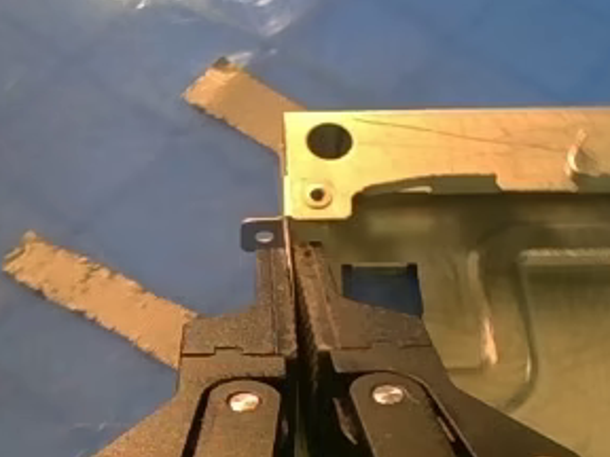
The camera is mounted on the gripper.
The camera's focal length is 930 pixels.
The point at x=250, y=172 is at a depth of 231 mm.
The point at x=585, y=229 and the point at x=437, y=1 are 104 mm apart.
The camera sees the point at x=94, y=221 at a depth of 218 mm.
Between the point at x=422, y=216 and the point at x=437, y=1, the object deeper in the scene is the point at x=437, y=1.
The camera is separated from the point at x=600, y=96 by 260 mm.
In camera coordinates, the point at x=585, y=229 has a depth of 195 mm.
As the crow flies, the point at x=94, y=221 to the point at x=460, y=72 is 109 mm.
